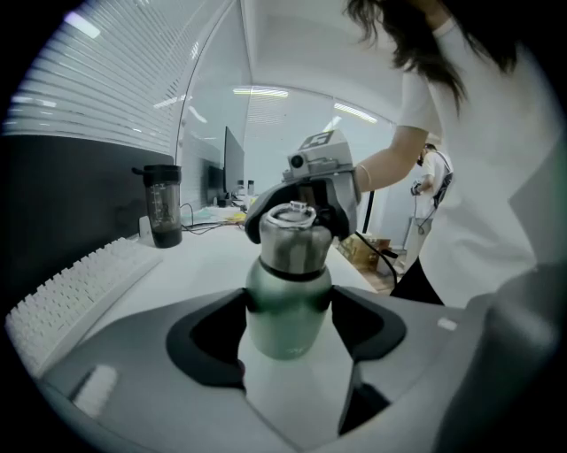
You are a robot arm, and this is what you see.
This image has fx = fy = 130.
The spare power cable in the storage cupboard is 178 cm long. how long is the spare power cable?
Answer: The spare power cable is 178 cm long.
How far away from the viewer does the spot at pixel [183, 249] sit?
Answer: 27.0 centimeters.
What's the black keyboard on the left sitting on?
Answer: The keyboard is white, and it's on a white desk.
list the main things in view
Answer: Bottle, keyboard, dark shaker-type cup, monitor, desk, blinds, people, gripper devices
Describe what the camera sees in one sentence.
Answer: A gripper's black fingers are around a pale green bottle with a metal top on a white desk, while a person in a white top holds another gripper-like device at the bottle's top in an office.
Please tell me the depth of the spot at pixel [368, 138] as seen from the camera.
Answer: 168.2 centimeters.
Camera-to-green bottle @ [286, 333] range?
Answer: 9.4 centimeters.
